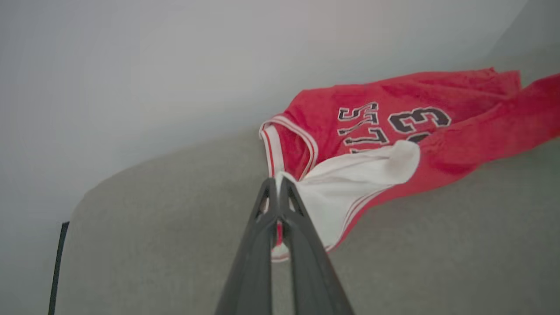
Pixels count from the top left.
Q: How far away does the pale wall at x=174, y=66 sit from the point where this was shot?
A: Roughly 35 centimetres from the viewpoint.
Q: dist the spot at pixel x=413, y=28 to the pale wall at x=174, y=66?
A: About 45 centimetres apart.
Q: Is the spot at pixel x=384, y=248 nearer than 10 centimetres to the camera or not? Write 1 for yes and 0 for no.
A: 0
